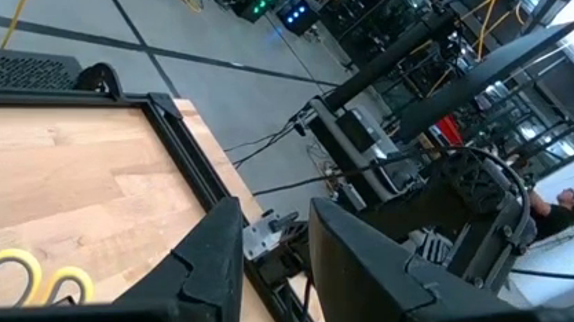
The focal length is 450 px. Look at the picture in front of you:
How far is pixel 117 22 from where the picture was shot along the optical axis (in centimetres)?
276.7

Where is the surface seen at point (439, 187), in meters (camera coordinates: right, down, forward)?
(0.175, 0.030, 0.544)

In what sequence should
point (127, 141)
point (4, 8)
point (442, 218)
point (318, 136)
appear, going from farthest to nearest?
1. point (4, 8)
2. point (318, 136)
3. point (127, 141)
4. point (442, 218)

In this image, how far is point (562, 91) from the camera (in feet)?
14.913

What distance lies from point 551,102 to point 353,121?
4165 millimetres

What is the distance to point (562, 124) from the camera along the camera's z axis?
15.067 feet

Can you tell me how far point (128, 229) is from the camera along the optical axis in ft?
1.918

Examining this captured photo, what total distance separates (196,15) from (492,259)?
3908mm

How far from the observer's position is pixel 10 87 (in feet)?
1.749

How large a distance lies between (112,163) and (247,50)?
3990 millimetres

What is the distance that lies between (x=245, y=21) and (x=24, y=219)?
482.3 cm

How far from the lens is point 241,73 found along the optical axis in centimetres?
395.7

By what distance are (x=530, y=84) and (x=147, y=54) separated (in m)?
3.749

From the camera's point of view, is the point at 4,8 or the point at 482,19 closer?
the point at 4,8

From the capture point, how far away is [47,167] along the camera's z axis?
52.9 cm

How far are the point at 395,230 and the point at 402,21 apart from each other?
4.596 meters

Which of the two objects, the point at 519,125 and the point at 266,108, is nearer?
the point at 266,108

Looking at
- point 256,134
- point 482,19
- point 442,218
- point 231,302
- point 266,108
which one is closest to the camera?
point 231,302

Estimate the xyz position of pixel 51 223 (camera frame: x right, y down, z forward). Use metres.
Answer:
(-0.273, 0.073, 0.490)

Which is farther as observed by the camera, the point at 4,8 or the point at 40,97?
the point at 4,8

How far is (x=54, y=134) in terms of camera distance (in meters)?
0.572

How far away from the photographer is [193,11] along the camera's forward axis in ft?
13.077

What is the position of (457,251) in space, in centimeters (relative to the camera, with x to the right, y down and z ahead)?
(16.0, 8.5, 45.1)
